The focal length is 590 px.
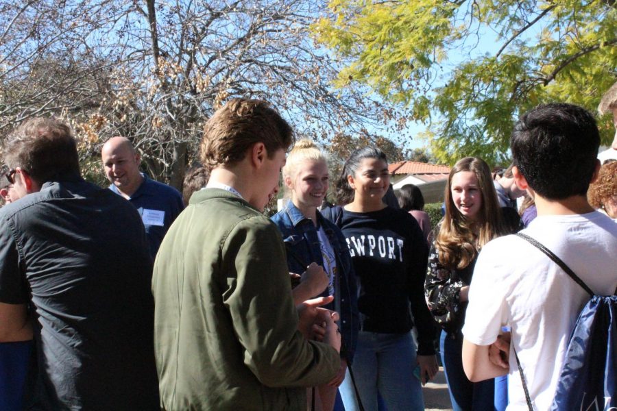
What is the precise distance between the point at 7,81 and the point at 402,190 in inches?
290

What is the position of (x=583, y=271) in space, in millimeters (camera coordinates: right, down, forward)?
(754, 182, 1633)

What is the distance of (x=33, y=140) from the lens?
2414 mm

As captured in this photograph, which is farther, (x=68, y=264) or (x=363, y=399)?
(x=363, y=399)

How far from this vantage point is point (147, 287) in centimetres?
239

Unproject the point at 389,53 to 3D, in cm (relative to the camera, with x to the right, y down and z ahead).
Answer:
(123, -233, 907)

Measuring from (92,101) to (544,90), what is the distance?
8703mm

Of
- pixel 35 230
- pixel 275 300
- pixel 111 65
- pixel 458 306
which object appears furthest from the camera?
pixel 111 65

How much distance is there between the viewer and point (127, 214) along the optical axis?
2457 mm

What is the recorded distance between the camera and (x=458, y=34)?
9.22 metres

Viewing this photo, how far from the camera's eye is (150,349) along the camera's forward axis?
2338mm

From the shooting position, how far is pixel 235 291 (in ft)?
5.49

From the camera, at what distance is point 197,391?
5.66 feet

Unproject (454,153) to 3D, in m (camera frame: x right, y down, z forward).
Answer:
(2.32, -0.83, 9.42)

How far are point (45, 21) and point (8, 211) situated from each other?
32.5 ft

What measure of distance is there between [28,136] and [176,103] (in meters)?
9.56

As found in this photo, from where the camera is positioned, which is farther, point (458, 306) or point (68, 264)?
point (458, 306)

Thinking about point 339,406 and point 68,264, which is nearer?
point 68,264

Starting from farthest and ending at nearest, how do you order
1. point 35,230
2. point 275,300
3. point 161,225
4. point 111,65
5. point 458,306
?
point 111,65, point 161,225, point 458,306, point 35,230, point 275,300

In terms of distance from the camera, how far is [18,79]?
35.4ft

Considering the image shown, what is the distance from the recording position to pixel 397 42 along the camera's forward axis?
29.5 ft

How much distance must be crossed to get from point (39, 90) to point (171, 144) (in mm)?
2564

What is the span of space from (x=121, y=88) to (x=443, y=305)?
9.84m
